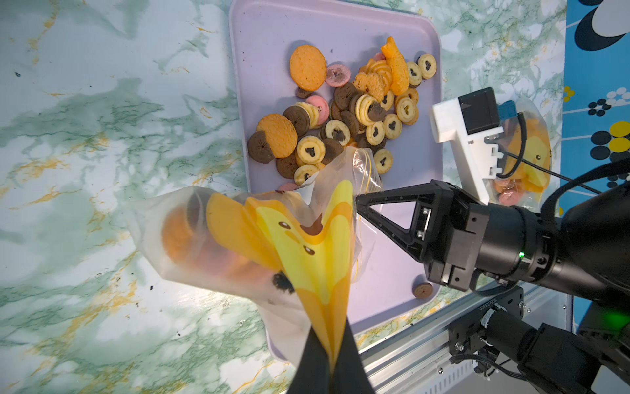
Distance to point (585, 132) exceeds distance to point (130, 283) by how much? (Unit: centimetres) Return JSON.
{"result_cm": 27}
Distance to point (378, 161) exceeds distance to point (95, 191) by how much? (Unit: centimetres) Return JSON.
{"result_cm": 9}
What's the distance to point (84, 352) from the camera position? (Unit: centimetres) Return JSON.
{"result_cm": 20}
Depth reading at point (127, 291)? (Unit: centimetres) Return JSON.
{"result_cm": 21}
I need the actual distance from point (114, 68) to point (127, 291), not the on-screen one. (Unit: centimetres) Return JSON.
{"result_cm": 19}
